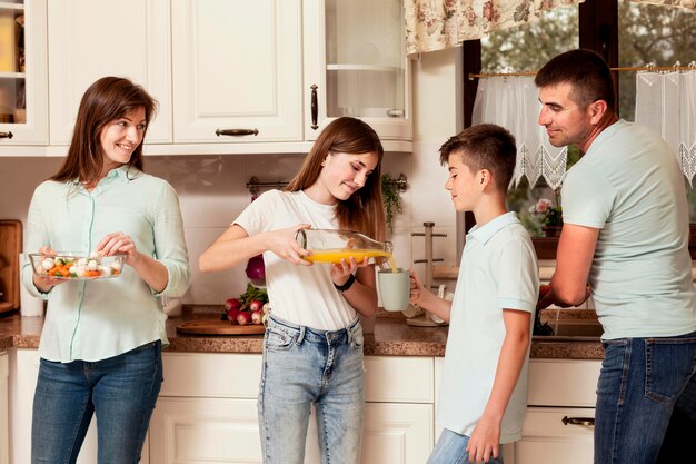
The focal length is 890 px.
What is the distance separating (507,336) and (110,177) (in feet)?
3.28

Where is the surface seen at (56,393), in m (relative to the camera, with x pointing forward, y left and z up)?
(2.06, 0.67, -0.37)

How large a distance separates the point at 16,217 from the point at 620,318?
7.06 ft

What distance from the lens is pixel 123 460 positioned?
207 centimetres

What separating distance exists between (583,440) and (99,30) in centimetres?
185

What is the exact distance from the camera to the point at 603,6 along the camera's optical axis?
2.97 metres

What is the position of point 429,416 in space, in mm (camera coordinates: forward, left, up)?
(2410, -221, -499)

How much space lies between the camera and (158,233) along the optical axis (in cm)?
212

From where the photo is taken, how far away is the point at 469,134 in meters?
1.95

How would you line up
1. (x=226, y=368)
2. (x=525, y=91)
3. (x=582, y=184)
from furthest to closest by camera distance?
(x=525, y=91)
(x=226, y=368)
(x=582, y=184)

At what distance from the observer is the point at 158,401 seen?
8.23 feet

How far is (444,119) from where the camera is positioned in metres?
2.91

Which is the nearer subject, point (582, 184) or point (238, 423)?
point (582, 184)

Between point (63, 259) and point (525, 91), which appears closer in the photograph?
point (63, 259)

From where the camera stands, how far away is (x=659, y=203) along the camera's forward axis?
1865 mm

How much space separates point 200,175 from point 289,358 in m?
1.14

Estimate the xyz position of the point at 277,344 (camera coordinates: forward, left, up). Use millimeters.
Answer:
(2098, 166, -264)

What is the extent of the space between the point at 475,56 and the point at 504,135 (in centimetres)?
116

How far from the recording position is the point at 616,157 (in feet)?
6.08

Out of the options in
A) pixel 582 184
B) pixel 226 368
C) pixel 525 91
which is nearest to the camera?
pixel 582 184

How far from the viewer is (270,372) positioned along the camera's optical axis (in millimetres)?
2109

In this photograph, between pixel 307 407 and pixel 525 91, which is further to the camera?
pixel 525 91

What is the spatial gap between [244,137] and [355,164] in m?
0.73
